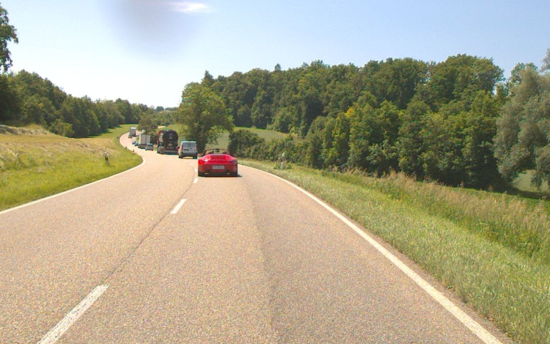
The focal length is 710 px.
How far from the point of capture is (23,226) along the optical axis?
42.3 ft

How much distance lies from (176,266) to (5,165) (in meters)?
20.1

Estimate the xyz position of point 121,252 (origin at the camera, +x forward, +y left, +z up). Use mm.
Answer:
(9957, 2150, -1069)

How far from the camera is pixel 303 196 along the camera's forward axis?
20.7 m

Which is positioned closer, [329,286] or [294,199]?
[329,286]

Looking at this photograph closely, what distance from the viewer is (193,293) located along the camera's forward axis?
726 cm

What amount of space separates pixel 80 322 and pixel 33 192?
1489 cm

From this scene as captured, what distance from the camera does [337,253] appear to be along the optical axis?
32.6ft

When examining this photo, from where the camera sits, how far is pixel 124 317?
6.38 meters

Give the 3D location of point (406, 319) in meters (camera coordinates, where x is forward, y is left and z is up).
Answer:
(6.27, -1.16, -1.23)

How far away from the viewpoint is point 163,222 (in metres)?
13.6

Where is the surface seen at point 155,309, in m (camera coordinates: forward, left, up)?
(6.65, 1.12, -1.22)

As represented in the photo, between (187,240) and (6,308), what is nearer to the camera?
(6,308)

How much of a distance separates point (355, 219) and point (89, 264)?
22.4 feet

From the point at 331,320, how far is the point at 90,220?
897cm

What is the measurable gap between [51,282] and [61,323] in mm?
1980

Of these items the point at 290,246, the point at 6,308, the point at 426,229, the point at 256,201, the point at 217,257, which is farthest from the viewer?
the point at 256,201

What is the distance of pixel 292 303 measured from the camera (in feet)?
22.2

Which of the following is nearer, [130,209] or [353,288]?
[353,288]

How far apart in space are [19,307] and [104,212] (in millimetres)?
9118

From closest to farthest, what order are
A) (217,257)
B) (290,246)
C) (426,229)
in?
(217,257)
(290,246)
(426,229)

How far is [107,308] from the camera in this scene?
6.60 metres

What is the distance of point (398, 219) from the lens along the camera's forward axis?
1351cm
